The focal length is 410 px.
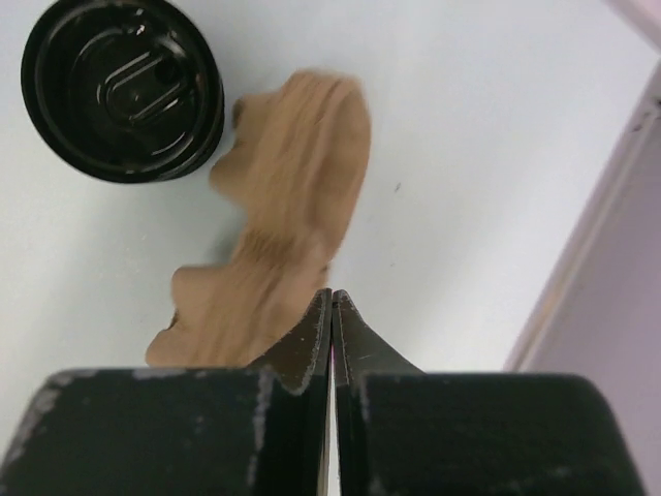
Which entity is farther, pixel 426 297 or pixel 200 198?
pixel 426 297

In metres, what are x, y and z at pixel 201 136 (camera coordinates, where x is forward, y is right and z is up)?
(0.215, -0.071, 0.061)

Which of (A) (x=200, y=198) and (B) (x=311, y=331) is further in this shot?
(A) (x=200, y=198)

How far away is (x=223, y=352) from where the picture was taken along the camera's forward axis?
0.227 meters

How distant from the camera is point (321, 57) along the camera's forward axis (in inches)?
11.84

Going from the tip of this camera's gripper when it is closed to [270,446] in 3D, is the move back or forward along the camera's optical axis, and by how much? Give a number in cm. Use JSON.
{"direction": "back", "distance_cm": 11.3}

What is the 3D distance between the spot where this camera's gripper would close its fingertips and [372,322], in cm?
19.2

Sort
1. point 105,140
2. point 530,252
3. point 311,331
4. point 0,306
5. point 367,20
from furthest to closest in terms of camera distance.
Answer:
point 530,252, point 367,20, point 0,306, point 105,140, point 311,331

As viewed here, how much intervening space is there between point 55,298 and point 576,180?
43.9cm

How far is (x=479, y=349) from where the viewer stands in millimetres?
364

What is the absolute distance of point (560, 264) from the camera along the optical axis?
38.2cm

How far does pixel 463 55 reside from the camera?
33.0 cm

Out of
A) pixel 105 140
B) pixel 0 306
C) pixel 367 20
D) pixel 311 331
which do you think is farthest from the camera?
pixel 367 20

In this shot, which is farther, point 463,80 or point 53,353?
point 463,80

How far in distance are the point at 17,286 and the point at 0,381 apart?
0.217 ft

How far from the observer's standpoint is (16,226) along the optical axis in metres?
0.262

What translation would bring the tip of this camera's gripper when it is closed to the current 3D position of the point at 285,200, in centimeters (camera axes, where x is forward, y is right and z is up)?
(8.1, -2.7, 4.5)

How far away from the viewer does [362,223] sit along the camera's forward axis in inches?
12.69

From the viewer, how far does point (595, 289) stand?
407 mm

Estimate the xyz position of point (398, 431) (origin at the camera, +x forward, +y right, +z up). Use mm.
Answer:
(31, 5, -14)

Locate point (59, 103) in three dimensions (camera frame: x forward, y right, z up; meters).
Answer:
(0.195, -0.134, 0.072)

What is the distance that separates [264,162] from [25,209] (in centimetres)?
16.7

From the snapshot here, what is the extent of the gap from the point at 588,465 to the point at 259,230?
0.707 feet

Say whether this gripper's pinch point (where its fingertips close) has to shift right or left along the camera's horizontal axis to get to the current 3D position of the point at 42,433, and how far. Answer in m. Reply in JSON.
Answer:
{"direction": "left", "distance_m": 0.022}

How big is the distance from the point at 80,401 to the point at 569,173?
42.1 cm

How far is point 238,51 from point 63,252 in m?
0.184

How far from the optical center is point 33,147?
0.854 ft
